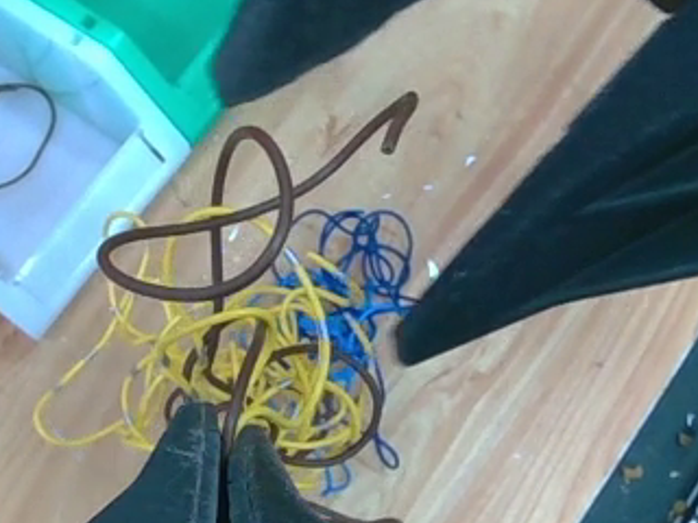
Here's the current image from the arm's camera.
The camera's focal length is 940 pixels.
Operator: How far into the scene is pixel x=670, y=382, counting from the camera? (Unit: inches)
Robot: 18.2 inches.
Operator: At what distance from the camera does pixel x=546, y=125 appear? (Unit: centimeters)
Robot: 50.3 centimeters.
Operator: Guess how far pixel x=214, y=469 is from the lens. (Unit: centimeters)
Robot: 11.5 centimeters.
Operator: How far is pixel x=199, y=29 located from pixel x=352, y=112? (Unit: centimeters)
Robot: 9.5 centimeters.
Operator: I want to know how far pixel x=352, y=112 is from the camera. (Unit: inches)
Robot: 19.7 inches.
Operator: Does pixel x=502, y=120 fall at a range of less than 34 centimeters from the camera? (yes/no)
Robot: No.
